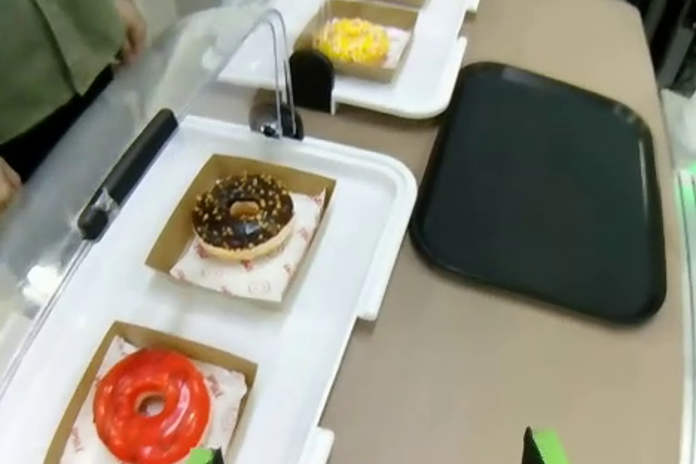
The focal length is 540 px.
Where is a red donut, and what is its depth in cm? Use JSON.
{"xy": [146, 439], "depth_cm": 35.7}
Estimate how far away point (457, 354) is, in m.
0.44
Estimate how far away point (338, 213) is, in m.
0.51
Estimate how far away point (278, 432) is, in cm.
39.8
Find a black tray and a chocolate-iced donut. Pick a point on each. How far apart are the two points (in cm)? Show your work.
Black tray: at (539, 201), depth ≈ 52.8 cm
Chocolate-iced donut: at (241, 216), depth ≈ 47.9 cm
Offset across the image ≈ 29.8 cm
Depth offset = 52.8 - 47.9 = 4.9 cm
Distance = sqrt(offset across the image^2 + depth offset^2) = sqrt(29.8^2 + 4.9^2) = 30.2 cm
